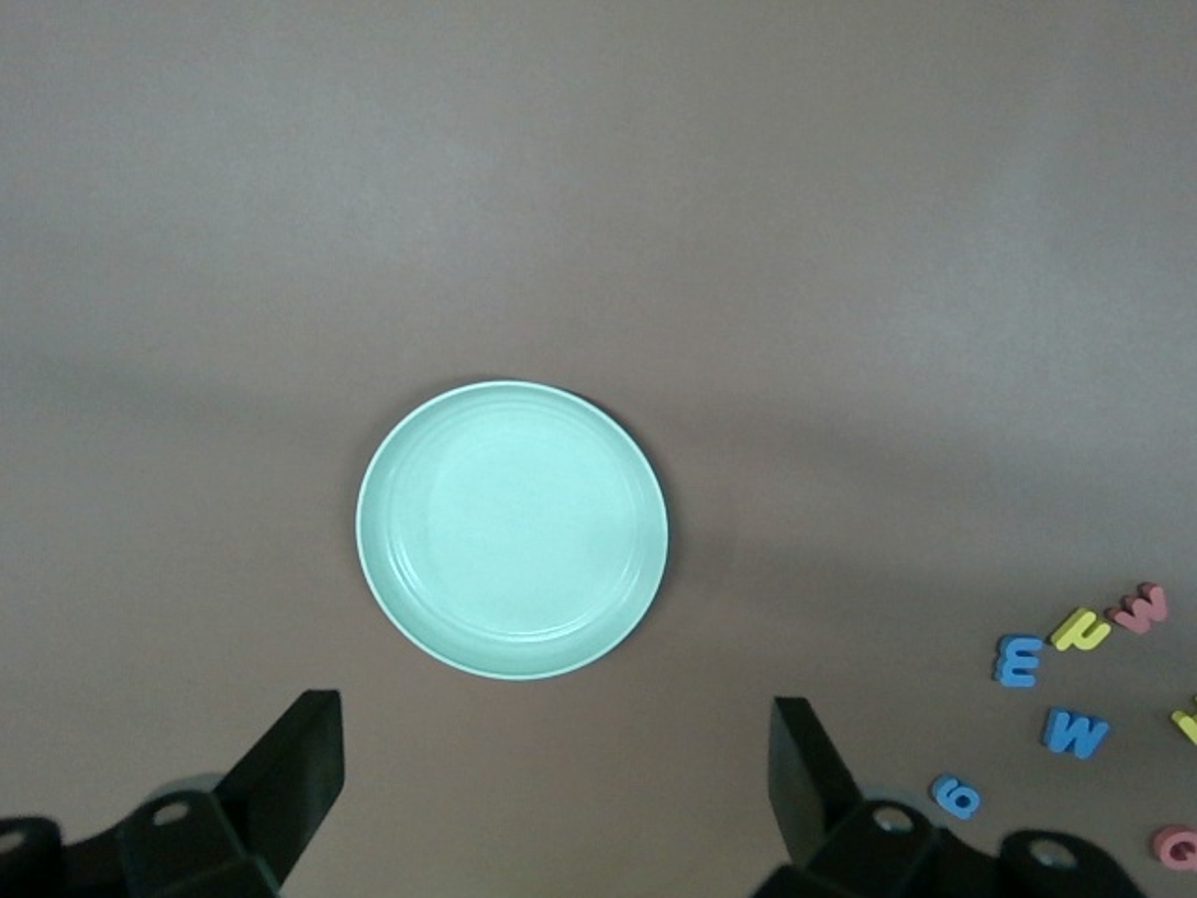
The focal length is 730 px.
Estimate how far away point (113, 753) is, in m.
0.527
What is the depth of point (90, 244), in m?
0.449
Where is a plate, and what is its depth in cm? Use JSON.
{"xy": [513, 528], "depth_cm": 48.3}
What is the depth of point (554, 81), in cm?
42.6
